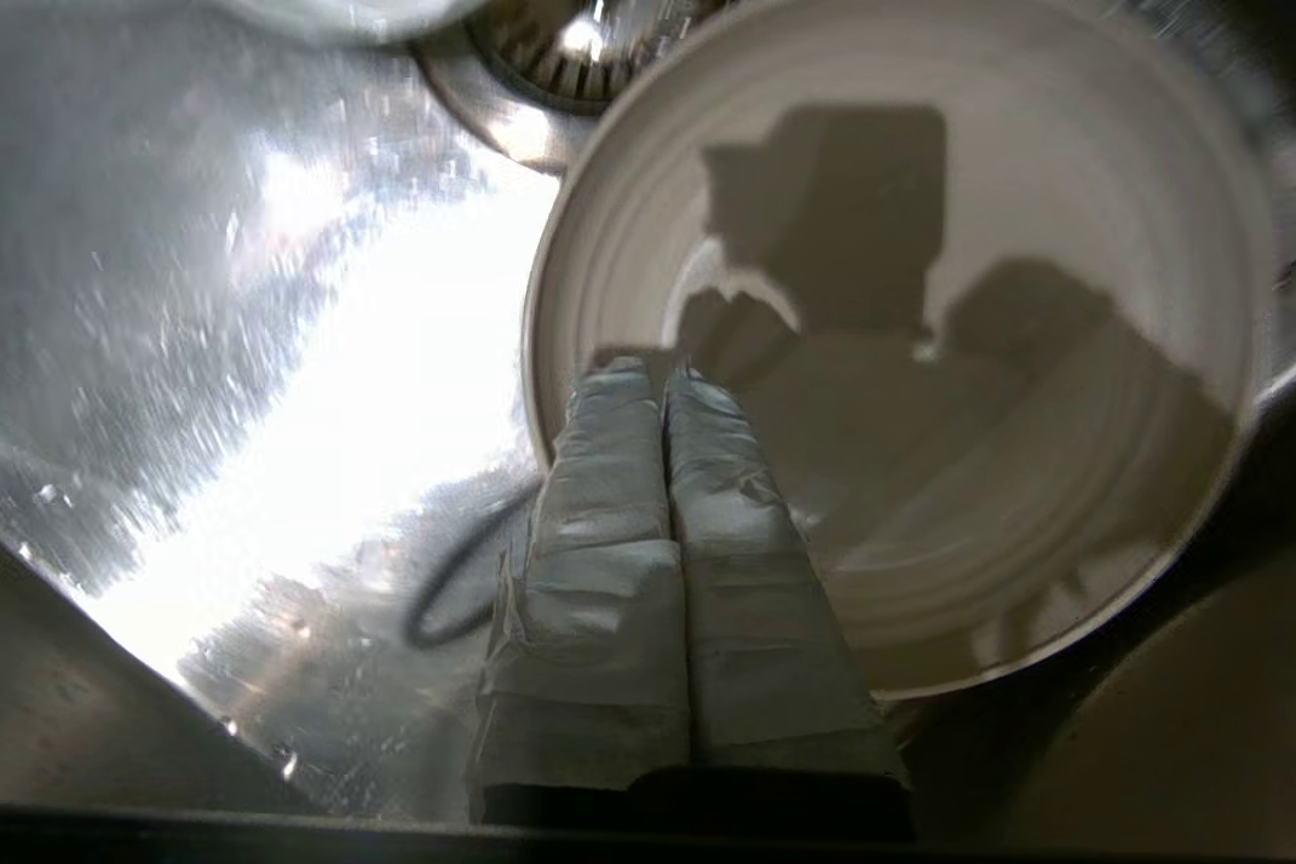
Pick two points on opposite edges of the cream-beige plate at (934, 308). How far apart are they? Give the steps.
True span ≈ 17.7 cm
Endpoints: (629, 91), (1210, 504)
Span in the image = √((1210 − 629)² + (504 − 91)²) = 713 px
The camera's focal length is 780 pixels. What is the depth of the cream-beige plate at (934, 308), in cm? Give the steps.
Depth = focal length × true span ÷ span in the image = 780 × 17.7 ÷ 713 = 19.4 cm
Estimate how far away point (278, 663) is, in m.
0.262
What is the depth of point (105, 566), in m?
0.256
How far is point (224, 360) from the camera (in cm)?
24.0
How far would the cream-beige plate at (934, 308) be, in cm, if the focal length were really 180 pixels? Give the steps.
Depth = focal length × true span ÷ span in the image = 180 × 17.7 ÷ 713 = 4.5 cm
